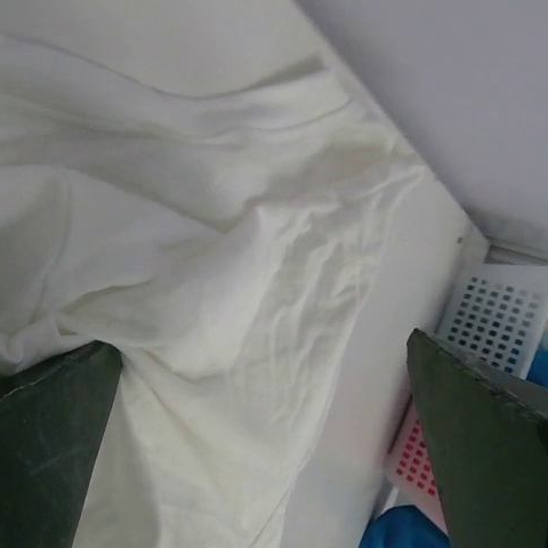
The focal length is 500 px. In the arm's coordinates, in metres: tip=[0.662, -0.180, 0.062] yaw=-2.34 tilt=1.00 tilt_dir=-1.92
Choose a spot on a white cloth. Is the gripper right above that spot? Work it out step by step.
White cloth: at (21, 145)
Going straight down, the gripper lands at: (132, 291)
Gap right in the picture ≈ -0.025 m
Gap up in the picture ≈ 0.057 m
Picture right, in the arm's axes = (cos(yaw), sin(yaw)) = (cos(-2.34), sin(-2.34)) = (-0.696, -0.718)
Picture up, in the arm's axes = (-sin(yaw), cos(yaw)) = (0.718, -0.696)
Move = gap right × picture right + gap up × picture up = -0.025 × (-0.696, -0.718) + 0.057 × (0.718, -0.696) = (0.058, -0.022) m
New position = tip + move = (0.662, -0.180) + (0.058, -0.022) = (0.720, -0.202) m
Distance to move = √(0.058² + (-0.022)²) = 0.062 m
Lined up (within 0.02 m)? 0.062 ≥ 0.02, so no
